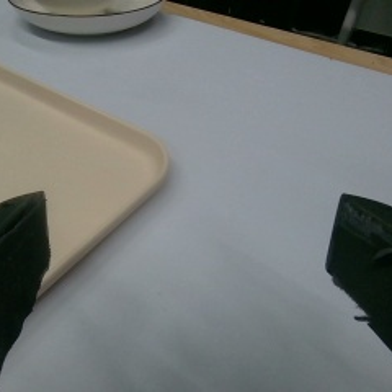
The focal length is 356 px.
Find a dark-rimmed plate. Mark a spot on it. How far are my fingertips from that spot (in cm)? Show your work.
Where the fingertips would meet: pixel (180, 216), depth ~ 11.2 cm
Dark-rimmed plate: pixel (85, 18), depth ~ 34.4 cm
Ahead = object depth - fingertip depth = 34.4 - 11.2 = 23.2 cm
Right of the fingertips ~ -7.4 cm
Down from the fingertips ~ -17.9 cm
Distance = sqrt(ahead**2 + right**2 + down**2) = sqrt(23.2**2 + (-7.4)**2 + (-17.9)**2) = 30.2 cm
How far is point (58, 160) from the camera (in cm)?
23.4
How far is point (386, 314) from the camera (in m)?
0.075
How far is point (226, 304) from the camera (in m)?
0.165
